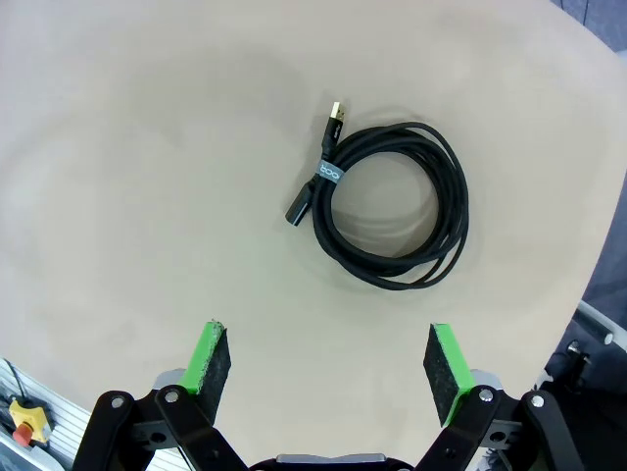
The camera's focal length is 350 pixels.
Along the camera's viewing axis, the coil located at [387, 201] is 0.278 meters out.
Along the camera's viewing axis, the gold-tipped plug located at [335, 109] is 0.249 meters out.
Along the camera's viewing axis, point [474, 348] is 0.308 meters out.
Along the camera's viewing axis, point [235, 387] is 0.320 meters out.
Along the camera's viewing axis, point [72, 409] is 0.521 meters out.
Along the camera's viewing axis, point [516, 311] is 0.299 meters out.
